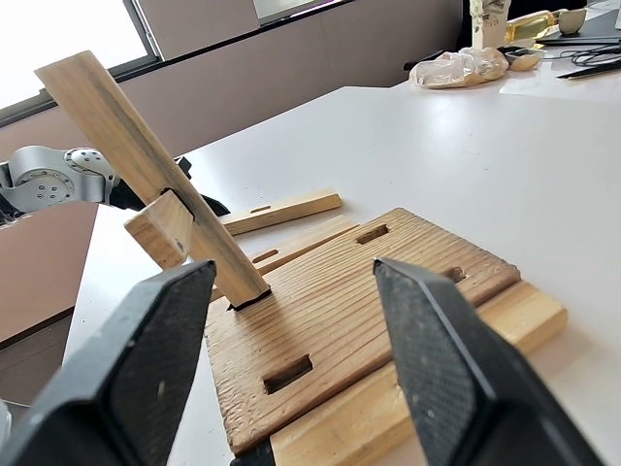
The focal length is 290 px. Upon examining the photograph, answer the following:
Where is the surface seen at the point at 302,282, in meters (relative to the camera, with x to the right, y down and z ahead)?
(-0.003, 0.027, 0.246)

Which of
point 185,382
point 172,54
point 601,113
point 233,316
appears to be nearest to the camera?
point 185,382

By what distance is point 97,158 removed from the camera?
368 millimetres

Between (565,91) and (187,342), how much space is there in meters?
0.614

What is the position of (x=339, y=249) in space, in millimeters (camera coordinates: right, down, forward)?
(29, 0, 261)

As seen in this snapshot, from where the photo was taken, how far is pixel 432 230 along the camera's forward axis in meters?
0.243

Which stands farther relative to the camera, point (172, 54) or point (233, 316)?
point (172, 54)

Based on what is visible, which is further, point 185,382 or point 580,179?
point 580,179

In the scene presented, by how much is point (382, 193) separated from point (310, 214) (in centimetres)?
9.5

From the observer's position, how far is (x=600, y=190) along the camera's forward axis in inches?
10.17

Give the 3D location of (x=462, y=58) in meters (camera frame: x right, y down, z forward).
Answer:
(0.323, -0.394, 0.607)

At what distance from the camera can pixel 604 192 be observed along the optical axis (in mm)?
255

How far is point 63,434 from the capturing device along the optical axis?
0.156ft

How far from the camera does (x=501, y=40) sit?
26.31 inches

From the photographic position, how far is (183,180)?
19.5cm

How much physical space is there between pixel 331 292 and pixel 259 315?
0.058 meters

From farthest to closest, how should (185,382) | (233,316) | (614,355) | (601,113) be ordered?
(601,113)
(233,316)
(614,355)
(185,382)

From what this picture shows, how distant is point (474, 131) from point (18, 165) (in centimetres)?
57.8

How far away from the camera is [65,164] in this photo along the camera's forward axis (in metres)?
0.351

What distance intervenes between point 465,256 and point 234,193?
38.9 centimetres

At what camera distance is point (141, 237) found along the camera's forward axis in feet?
0.443

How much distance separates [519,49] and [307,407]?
82.2cm

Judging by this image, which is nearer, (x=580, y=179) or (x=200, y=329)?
(x=200, y=329)
